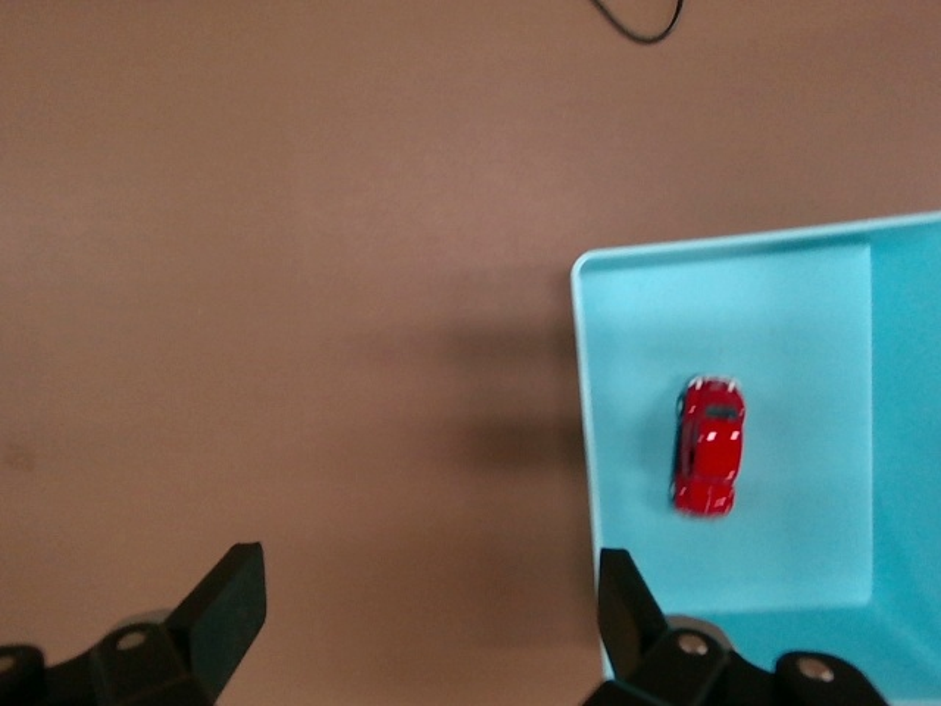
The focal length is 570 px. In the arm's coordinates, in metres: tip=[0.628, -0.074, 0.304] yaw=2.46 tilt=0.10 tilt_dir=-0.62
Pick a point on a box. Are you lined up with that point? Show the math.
Box: at (821, 316)
Where the gripper would land: (494, 382)
Gap right in the picture ≈ 0.252 m
Gap up in the picture ≈ 0.053 m
Picture right, in the arm's axes = (cos(yaw), sin(yaw)) = (cos(2.46), sin(2.46)) = (-0.777, 0.630)
Picture up, in the arm's axes = (-sin(yaw), cos(yaw)) = (-0.630, -0.777)
Move = gap right × picture right + gap up × picture up = 0.252 × (-0.777, 0.630) + 0.053 × (-0.630, -0.777) = (-0.229, 0.118) m
Target = tip + move = (0.628, -0.074) + (-0.229, 0.118) = (0.399, 0.044) m
Distance to move = √((-0.229)² + 0.118²) = 0.258 m
Lined up (within 0.02 m)? 0.258 ≥ 0.02, so no
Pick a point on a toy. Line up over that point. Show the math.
Toy: at (710, 408)
Where the gripper would land: (494, 382)
Gap right in the picture ≈ 0.163 m
Gap up in the picture ≈ -0.013 m
Picture right, in the arm's axes = (cos(yaw), sin(yaw)) = (cos(2.46), sin(2.46)) = (-0.777, 0.630)
Picture up, in the arm's axes = (-sin(yaw), cos(yaw)) = (-0.630, -0.777)
Move = gap right × picture right + gap up × picture up = 0.163 × (-0.777, 0.630) + (-0.013) × (-0.630, -0.777) = (-0.118, 0.113) m
Target = tip + move = (0.628, -0.074) + (-0.118, 0.113) = (0.510, 0.039) m
Distance to move = √((-0.118)² + 0.113²) = 0.163 m
Already lined up (within 0.02 m)? 0.163 ≥ 0.02, so no
